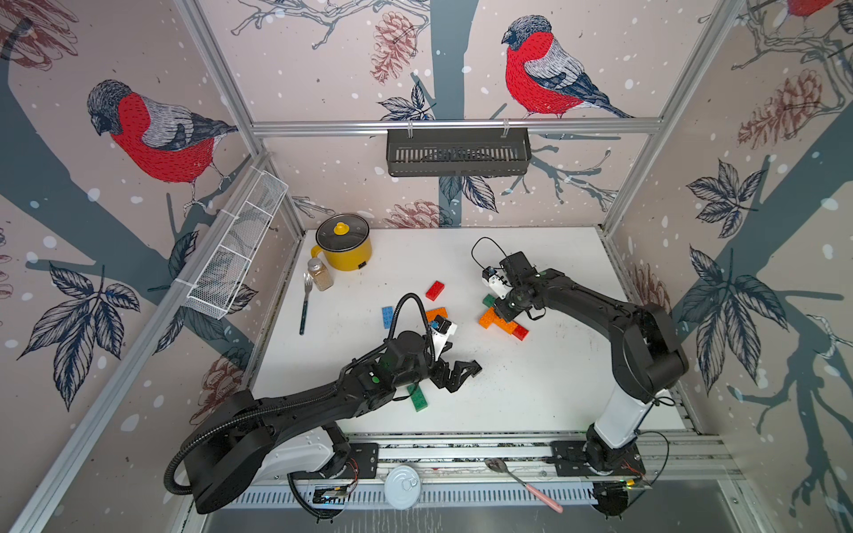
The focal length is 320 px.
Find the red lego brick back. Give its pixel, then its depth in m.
(435, 290), 1.034 m
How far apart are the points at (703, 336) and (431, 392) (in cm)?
69.9
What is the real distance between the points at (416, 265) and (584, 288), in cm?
61.6
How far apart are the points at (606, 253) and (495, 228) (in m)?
0.409
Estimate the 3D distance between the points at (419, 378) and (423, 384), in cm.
19.4
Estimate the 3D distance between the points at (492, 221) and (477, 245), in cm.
44.8
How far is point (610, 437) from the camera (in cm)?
62.6
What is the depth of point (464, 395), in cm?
85.1
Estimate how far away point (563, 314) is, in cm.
63.7
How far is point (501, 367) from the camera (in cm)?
89.3
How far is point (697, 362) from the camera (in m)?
0.833
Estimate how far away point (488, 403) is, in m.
0.831
